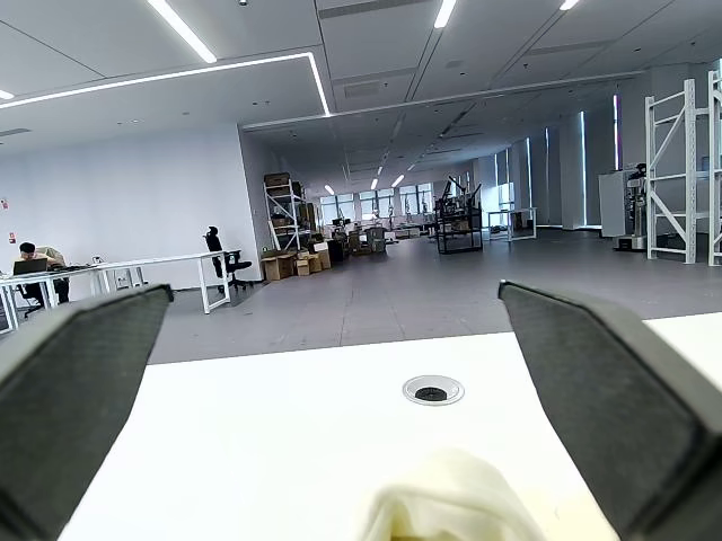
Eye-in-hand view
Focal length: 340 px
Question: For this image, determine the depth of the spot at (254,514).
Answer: 231 millimetres.

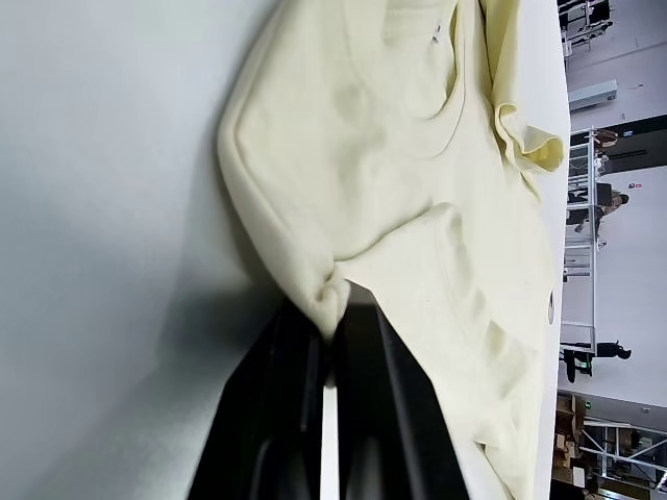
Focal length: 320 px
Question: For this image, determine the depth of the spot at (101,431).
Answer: 70 millimetres.

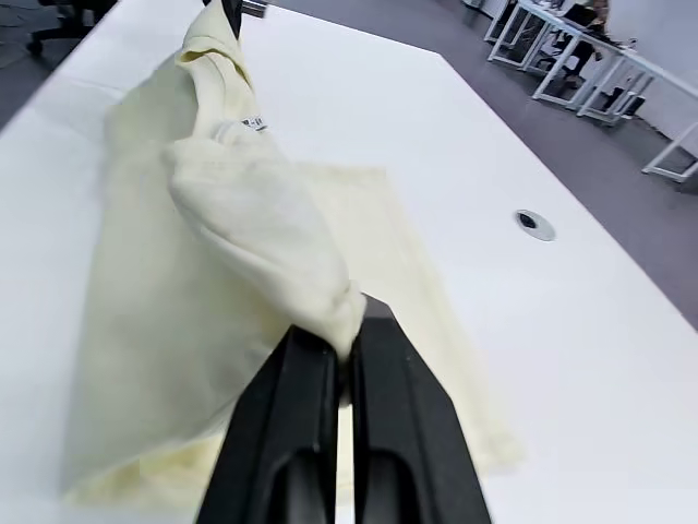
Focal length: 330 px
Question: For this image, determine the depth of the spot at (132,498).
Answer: 136 millimetres.

